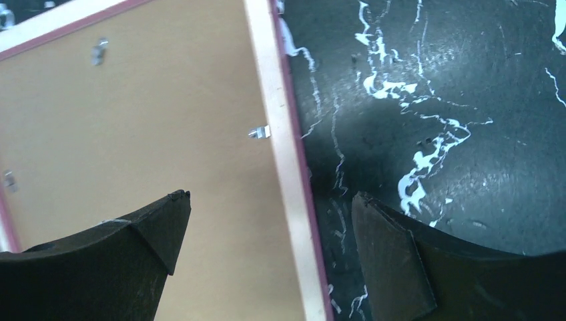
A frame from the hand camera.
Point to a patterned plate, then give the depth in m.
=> This image doesn't seem to have a patterned plate in it.
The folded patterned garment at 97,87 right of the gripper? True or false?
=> I can't spot any folded patterned garment.
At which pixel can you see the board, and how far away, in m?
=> 133,134, 0.241 meters
